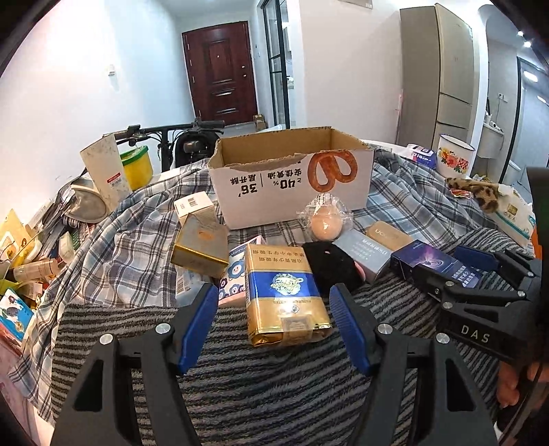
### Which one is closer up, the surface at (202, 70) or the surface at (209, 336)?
That would be the surface at (209, 336).

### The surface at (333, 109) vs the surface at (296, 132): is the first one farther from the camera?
Yes.

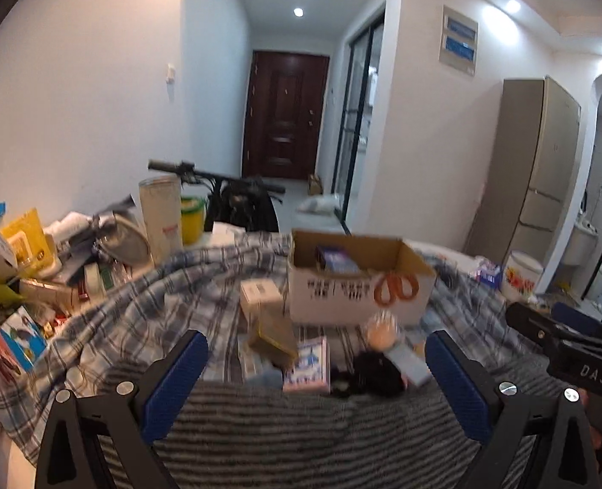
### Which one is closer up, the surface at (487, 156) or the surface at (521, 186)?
That would be the surface at (521, 186).

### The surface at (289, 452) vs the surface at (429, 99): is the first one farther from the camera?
No.

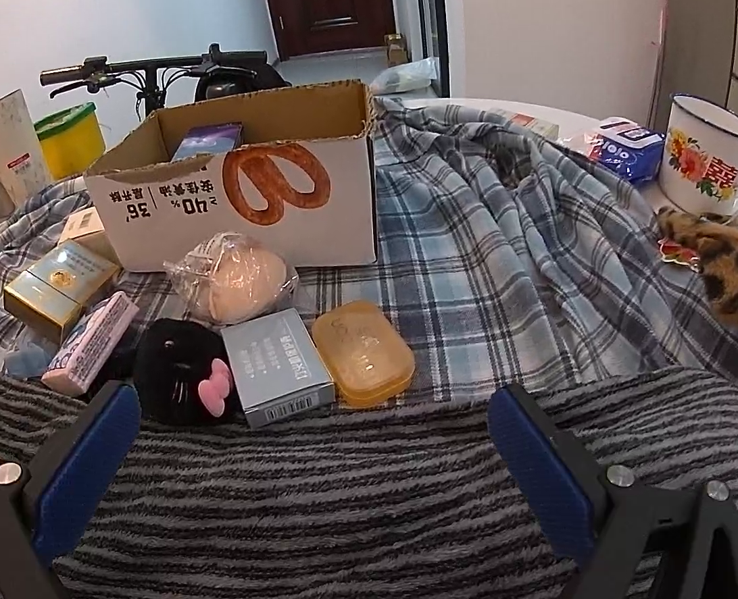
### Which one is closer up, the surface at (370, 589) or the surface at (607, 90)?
That would be the surface at (370, 589).

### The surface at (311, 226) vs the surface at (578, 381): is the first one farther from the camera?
Yes.

